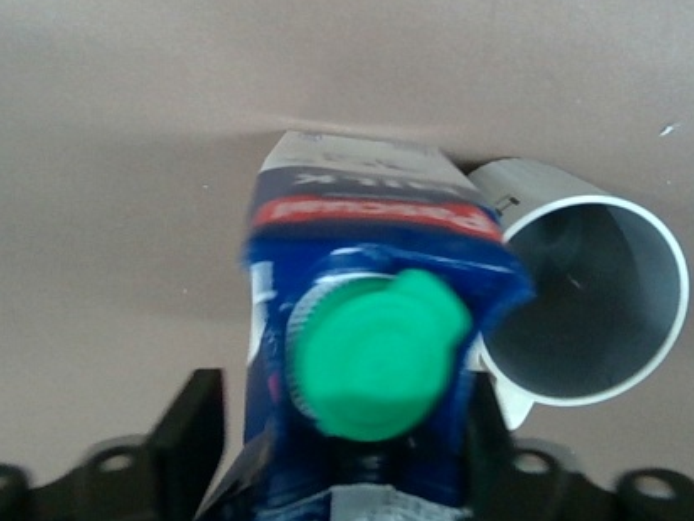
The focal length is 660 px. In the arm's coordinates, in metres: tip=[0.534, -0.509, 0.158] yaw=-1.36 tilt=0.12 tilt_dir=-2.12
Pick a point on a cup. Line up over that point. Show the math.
Cup: pixel (602, 321)
Spot straight below the gripper: (340, 427)
Error right in the image ≈ 0.105 m
Error up in the image ≈ -0.010 m (as if seen from straight overhead; perspective puts the point's pixel above the landing spot)
Image right, in the arm's axes = (cos(yaw), sin(yaw)) = (cos(-1.36), sin(-1.36)) = (0.209, -0.978)
Image up, in the arm's axes = (-sin(yaw), cos(yaw)) = (0.978, 0.209)
Move = error right × image right + error up × image up = 0.105 × (0.209, -0.978) + (-0.010) × (0.978, 0.209) = (0.012, -0.105) m
Goal = tip + move = (0.534, -0.509) + (0.012, -0.105) = (0.546, -0.614) m
Length of the move = √(0.012² + (-0.105)²) = 0.106 m
Already lined up (within 0.02 m)? 0.106 ≥ 0.02, so no
